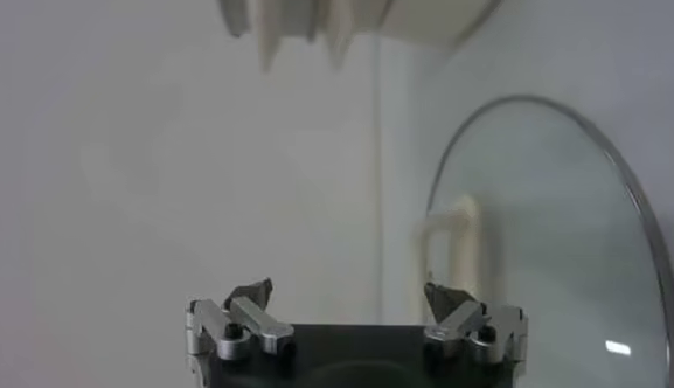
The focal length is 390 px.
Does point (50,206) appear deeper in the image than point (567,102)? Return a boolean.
True
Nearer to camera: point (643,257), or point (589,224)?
Point (643,257)
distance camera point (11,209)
568 mm
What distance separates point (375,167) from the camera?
620 mm
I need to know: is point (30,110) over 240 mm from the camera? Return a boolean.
True
